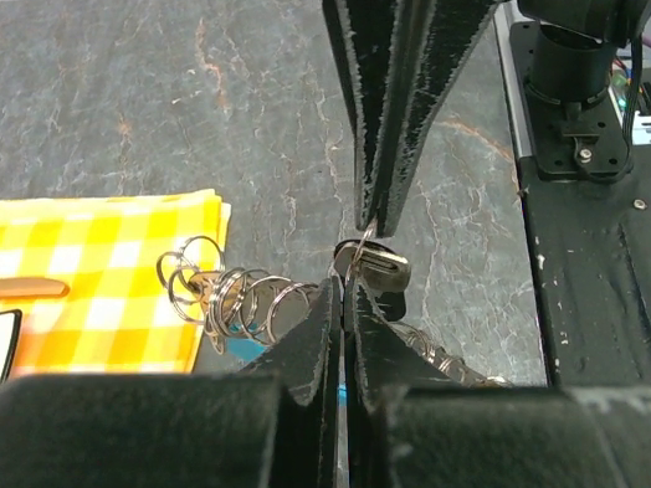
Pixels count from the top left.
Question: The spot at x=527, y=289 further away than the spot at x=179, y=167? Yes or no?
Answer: No

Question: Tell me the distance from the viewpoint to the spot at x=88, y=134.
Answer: 48.8 cm

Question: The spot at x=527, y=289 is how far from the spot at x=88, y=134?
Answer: 42.9 cm

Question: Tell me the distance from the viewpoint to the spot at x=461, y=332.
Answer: 31.6 cm

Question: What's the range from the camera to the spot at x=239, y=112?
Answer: 47.1 cm

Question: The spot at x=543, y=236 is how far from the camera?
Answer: 34.2 cm

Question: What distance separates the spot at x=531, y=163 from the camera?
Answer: 37.8 cm

